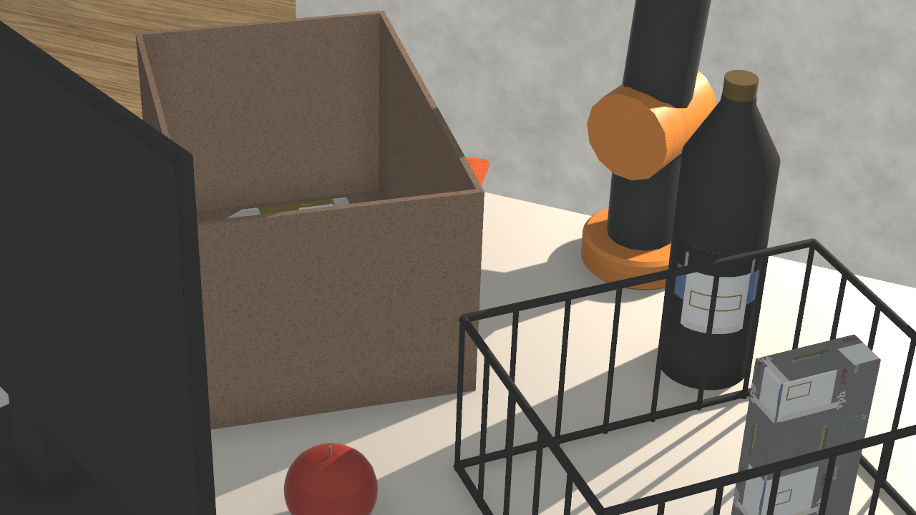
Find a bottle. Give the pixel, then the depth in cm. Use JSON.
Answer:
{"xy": [718, 229], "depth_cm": 150.8}

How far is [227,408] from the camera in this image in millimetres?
1526

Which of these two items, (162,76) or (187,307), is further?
(162,76)

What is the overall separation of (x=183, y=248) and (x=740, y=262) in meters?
0.636

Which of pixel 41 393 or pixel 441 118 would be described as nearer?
pixel 41 393

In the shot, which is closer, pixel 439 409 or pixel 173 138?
pixel 439 409

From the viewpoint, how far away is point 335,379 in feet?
5.059

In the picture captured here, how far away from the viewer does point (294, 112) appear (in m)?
1.809

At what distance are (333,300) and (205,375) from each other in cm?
38.5

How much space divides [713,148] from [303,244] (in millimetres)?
370

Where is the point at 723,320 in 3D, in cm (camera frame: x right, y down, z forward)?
(24.7, 5.9, 156.2)

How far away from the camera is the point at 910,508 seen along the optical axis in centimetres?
146.0

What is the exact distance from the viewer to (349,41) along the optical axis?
1.780 m

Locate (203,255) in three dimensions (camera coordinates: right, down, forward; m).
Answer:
(-0.216, -0.002, 1.431)

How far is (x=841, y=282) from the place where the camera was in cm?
148.9

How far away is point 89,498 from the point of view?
4.717 ft

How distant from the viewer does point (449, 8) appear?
7.265 feet

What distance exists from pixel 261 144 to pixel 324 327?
37.5 centimetres
